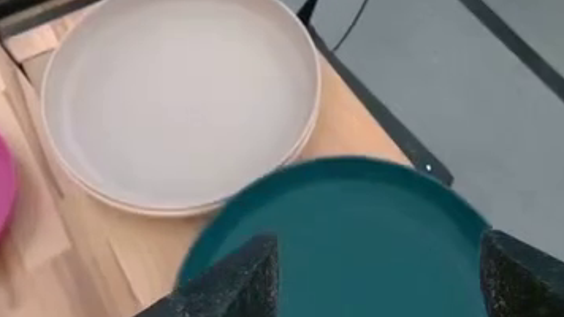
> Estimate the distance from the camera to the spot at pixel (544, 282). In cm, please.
7.6
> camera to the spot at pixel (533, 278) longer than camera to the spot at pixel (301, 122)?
No.
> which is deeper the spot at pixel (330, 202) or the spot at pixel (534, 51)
spot at pixel (534, 51)
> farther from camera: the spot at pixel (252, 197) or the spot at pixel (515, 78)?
spot at pixel (515, 78)
